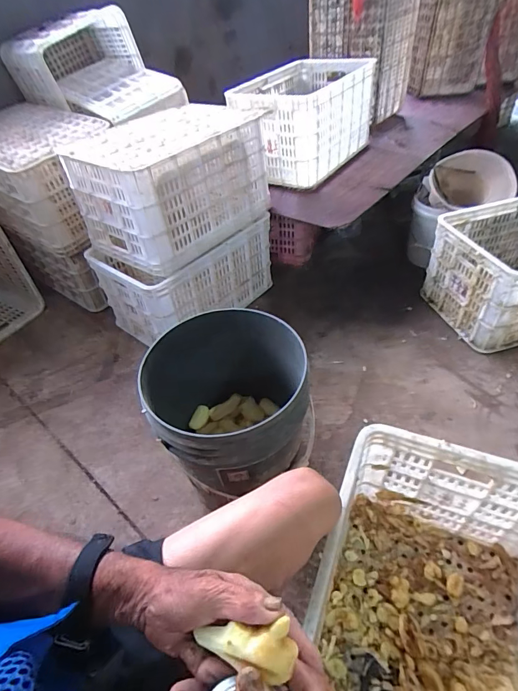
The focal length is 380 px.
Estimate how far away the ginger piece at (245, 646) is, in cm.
28.4
